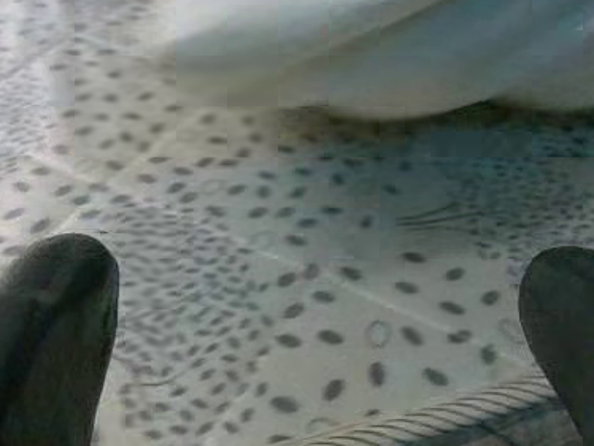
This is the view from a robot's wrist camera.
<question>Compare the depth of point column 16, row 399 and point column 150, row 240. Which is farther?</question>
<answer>point column 150, row 240</answer>
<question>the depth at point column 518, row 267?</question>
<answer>25.0 centimeters</answer>
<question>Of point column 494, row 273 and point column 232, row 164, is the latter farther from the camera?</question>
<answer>yes</answer>
